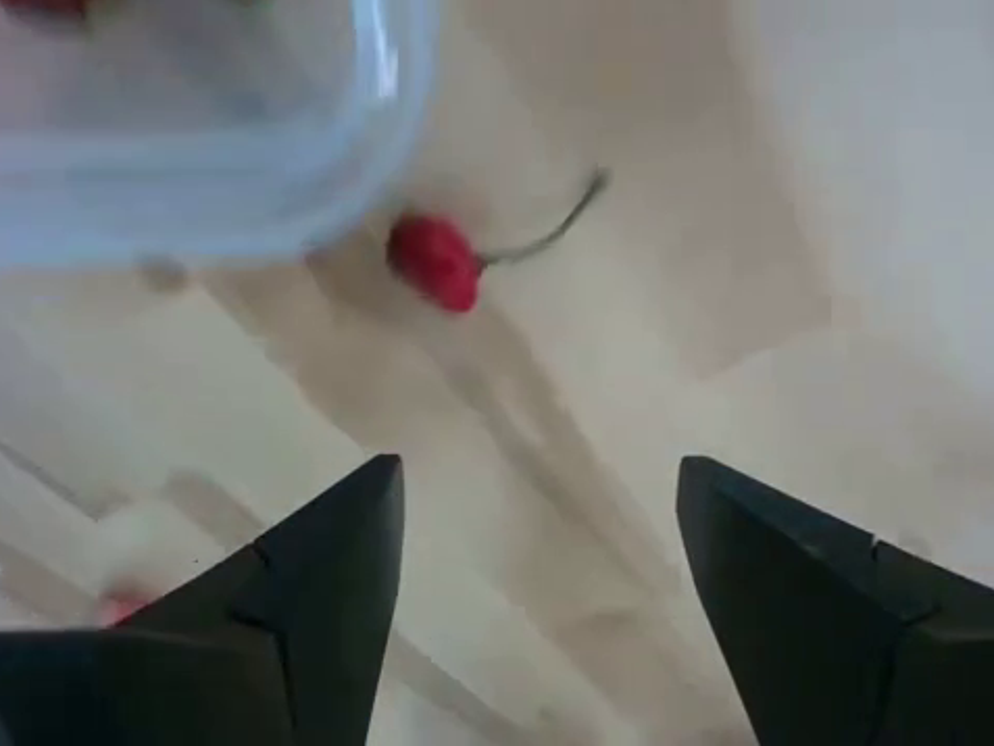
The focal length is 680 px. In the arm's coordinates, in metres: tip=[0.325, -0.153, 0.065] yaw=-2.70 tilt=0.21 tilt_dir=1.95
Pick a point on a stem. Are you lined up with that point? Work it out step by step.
Stem: pixel (544, 240)
Going straight down, the gripper lands at: (542, 293)
Gap right in the image ≈ 0.000 m
Gap up in the image ≈ 0.014 m
Image right, in the arm's axes = (cos(yaw), sin(yaw)) = (cos(-2.70), sin(-2.70)) = (-0.904, -0.427)
Image up, in the arm's axes = (-sin(yaw), cos(yaw)) = (0.427, -0.904)
Move = gap right * image right + gap up * image up = 0.000 * (-0.904, -0.427) + 0.014 * (0.427, -0.904) = (0.006, -0.013) m
Target = tip + move = (0.325, -0.153) + (0.006, -0.013) = (0.331, -0.166) m
Distance to move = sqrt(0.006^2 + (-0.013)^2) = 0.014 m
Lined up (within 0.02 m)? 0.014 < 0.02, so yes
